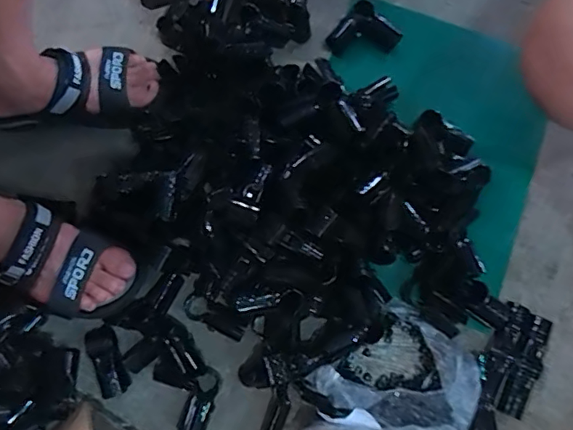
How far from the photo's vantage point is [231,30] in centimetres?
69.0

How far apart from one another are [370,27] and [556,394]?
1.781 ft

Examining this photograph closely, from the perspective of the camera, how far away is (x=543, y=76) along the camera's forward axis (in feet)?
1.524

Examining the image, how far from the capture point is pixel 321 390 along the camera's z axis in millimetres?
626

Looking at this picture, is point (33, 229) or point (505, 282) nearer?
point (33, 229)

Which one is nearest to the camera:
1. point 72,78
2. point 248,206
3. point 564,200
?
point 248,206

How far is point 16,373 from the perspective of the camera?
0.591m

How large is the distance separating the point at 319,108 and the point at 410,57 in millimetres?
229

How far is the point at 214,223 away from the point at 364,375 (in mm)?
275

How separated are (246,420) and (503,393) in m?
0.326

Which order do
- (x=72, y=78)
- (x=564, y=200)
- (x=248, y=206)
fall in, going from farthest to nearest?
(x=564, y=200), (x=72, y=78), (x=248, y=206)

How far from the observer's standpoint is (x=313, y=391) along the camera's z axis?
63.3 centimetres

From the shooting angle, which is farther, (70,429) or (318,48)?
(318,48)

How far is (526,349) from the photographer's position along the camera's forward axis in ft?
2.220

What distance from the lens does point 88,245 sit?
617mm

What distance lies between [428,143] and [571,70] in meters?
0.228

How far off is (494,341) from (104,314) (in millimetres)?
492

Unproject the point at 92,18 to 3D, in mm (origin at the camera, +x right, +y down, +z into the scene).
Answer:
(-278, -282, 747)

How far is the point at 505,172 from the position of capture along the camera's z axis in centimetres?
75.9

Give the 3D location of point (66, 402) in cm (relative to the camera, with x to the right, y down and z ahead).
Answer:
(-26.6, 22.7, 64.0)

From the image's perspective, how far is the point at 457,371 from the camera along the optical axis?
2.159ft

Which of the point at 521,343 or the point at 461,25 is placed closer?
the point at 521,343

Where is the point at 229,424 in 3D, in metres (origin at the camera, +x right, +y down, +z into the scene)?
(-0.072, 0.262, 0.667)
